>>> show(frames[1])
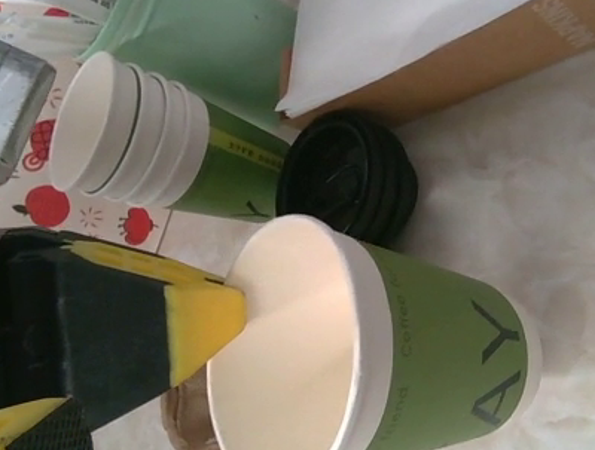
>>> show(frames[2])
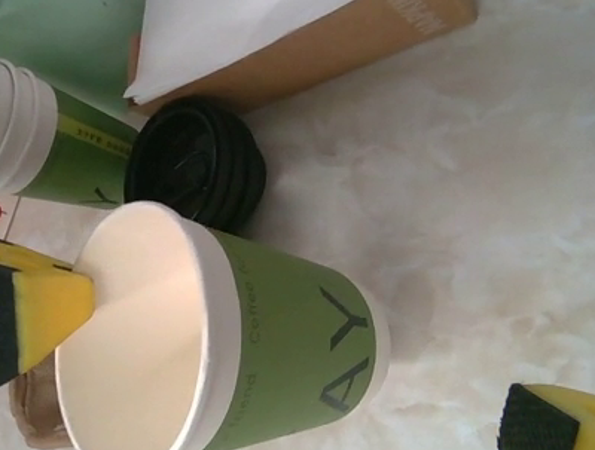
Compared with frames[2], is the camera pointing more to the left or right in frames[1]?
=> left
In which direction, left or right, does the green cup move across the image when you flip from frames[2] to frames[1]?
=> right
